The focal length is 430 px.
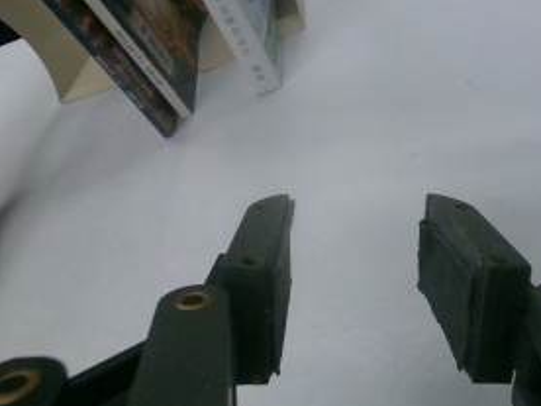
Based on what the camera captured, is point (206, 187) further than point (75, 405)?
Yes

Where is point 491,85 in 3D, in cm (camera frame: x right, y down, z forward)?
(10.0, -5.3, 18.3)

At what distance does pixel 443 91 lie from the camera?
0.637 feet

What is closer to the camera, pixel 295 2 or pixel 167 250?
pixel 167 250

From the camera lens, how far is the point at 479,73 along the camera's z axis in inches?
7.45

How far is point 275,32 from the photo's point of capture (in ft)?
0.892

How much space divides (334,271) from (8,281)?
221 mm

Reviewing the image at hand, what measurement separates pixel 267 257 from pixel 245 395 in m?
0.110

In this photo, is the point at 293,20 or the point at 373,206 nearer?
the point at 373,206

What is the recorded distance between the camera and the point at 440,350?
0.451ft

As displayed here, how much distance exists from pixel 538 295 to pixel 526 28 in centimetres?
17.6

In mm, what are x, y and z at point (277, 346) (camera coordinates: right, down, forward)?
(1, 26, 77)

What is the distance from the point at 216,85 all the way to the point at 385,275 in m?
0.187

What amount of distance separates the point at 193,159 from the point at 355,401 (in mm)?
167

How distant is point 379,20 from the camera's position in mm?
246

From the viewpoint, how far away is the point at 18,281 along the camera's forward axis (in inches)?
11.09

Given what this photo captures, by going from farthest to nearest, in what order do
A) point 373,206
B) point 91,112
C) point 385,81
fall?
point 91,112
point 385,81
point 373,206

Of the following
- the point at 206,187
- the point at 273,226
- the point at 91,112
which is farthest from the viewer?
the point at 91,112

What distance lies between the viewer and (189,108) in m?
0.283

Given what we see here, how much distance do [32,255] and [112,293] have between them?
0.296 ft

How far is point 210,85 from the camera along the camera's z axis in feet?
0.972

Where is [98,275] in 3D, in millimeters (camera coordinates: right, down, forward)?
(-93, 40, 246)

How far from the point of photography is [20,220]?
322 millimetres
